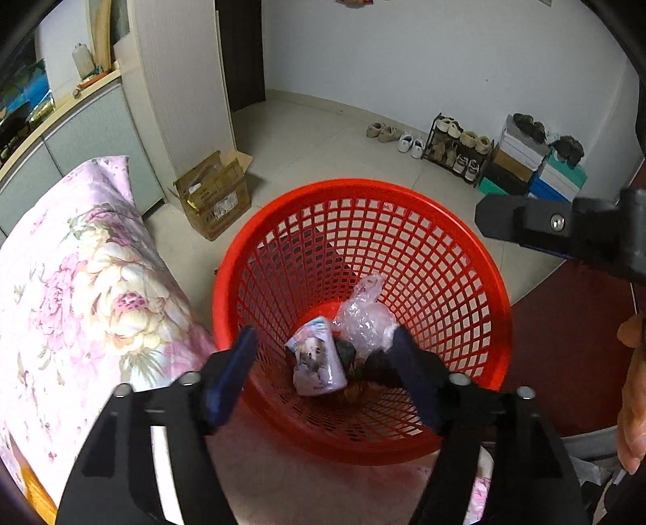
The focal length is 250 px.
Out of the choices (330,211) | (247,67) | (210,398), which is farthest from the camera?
(247,67)

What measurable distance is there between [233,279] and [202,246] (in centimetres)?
93.1

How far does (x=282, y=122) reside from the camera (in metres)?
1.564

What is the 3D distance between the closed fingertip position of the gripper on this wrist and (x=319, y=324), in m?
0.099

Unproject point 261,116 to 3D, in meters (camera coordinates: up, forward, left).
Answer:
(1.165, 1.620, 0.467)

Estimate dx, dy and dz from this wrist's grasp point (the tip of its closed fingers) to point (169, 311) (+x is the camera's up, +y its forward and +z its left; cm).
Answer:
(0.8, 0.4, 9.6)

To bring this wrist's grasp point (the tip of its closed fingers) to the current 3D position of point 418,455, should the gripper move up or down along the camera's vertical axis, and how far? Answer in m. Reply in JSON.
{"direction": "down", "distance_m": 0.061}

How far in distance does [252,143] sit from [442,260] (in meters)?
1.523

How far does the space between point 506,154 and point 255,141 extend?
155.0 cm

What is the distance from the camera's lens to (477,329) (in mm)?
166

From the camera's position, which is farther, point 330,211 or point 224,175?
point 224,175

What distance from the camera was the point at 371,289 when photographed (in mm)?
275

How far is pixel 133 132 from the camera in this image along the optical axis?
70.3 cm

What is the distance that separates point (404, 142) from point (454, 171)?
0.364m

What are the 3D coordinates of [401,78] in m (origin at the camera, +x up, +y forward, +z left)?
(1.254, 1.225, -0.523)

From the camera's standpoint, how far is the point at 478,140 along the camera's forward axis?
1096 mm

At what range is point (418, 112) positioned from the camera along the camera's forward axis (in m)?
1.362

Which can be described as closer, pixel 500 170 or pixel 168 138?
pixel 168 138

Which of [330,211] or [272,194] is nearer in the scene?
[330,211]

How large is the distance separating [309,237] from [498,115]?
1632 mm

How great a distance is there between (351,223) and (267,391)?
0.532 feet

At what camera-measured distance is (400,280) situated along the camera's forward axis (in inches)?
10.35

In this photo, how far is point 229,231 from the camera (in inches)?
39.47

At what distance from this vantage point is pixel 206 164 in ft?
2.926

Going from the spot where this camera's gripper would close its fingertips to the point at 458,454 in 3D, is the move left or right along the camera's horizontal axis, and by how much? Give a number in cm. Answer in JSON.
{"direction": "right", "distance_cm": 3.3}

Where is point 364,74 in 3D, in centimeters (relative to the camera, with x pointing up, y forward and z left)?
(136.1, 133.4, -29.9)

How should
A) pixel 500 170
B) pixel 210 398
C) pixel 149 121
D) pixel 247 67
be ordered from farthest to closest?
pixel 247 67, pixel 500 170, pixel 149 121, pixel 210 398
